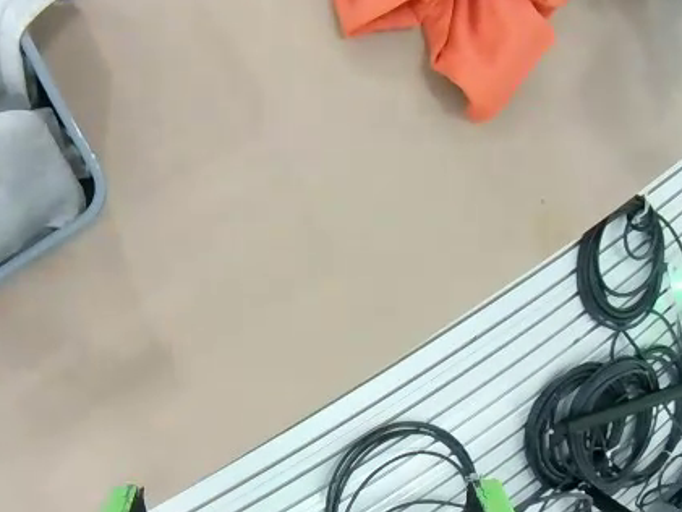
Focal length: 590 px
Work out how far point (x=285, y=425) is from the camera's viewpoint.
Roughly 48.0 centimetres from the viewpoint.

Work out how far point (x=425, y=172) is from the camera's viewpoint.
Roughly 50.0 centimetres from the viewpoint.

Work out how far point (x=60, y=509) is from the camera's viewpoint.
Roughly 42.3 centimetres from the viewpoint.

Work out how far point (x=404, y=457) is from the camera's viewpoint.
Roughly 67.2 centimetres from the viewpoint.

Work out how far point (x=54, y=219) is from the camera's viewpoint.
Roughly 37.8 centimetres from the viewpoint.

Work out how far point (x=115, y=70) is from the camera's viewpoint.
Roughly 41.6 centimetres from the viewpoint.

